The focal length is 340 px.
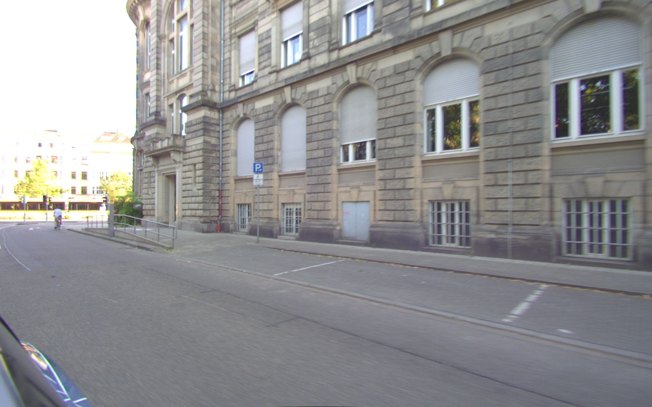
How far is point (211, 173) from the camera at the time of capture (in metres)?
18.0

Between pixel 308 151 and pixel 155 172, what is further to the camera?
pixel 155 172

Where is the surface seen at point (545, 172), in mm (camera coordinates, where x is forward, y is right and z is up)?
(8583, 5679, 750)

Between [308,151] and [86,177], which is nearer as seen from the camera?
[308,151]

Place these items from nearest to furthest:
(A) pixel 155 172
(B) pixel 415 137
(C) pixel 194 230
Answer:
(B) pixel 415 137 → (C) pixel 194 230 → (A) pixel 155 172

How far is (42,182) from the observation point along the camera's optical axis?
229 ft

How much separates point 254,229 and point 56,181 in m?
79.7

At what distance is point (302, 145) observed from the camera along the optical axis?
14.8 meters

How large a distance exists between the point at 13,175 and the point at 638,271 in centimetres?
10321

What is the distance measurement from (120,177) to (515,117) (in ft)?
266

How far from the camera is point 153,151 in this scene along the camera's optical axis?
20.7m

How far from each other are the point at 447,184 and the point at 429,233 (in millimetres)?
1591

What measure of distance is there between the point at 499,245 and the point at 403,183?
335 centimetres

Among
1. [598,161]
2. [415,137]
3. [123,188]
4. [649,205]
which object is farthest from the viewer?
[123,188]

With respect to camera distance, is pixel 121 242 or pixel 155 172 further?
pixel 155 172

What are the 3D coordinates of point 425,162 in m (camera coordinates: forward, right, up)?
(10.87, 3.34, 1.24)

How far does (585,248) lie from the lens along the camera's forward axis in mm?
8216

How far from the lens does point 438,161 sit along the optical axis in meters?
10.6

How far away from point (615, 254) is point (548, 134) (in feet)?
10.3

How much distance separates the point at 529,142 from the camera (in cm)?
874

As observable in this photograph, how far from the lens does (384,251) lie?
1127 centimetres

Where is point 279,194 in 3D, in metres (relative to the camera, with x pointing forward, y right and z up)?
(15.42, -1.86, 0.34)

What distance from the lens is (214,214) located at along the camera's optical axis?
18.0 meters
